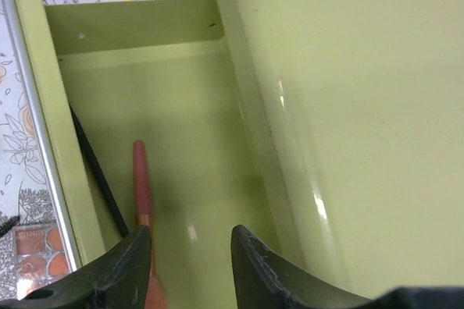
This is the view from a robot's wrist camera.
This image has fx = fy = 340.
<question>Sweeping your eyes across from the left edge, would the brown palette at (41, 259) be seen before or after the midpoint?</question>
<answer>before</answer>
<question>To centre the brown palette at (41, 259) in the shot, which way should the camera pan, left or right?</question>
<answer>left</answer>
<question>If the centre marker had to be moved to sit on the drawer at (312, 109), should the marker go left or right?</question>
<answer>right</answer>
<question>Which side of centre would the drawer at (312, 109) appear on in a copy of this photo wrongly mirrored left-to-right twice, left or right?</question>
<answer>right</answer>
